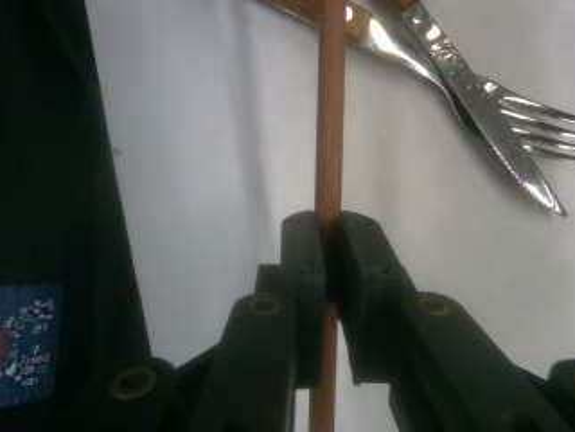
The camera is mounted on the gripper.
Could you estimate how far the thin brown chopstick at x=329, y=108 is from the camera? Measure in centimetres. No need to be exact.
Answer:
9 centimetres, roughly.
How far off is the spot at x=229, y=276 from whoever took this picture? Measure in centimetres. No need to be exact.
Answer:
I'd say 16 centimetres.
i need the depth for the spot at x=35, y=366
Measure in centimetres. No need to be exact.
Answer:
Roughly 17 centimetres from the viewpoint.
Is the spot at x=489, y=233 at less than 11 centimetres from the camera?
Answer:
Nope.
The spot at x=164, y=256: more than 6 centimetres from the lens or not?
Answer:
Yep.
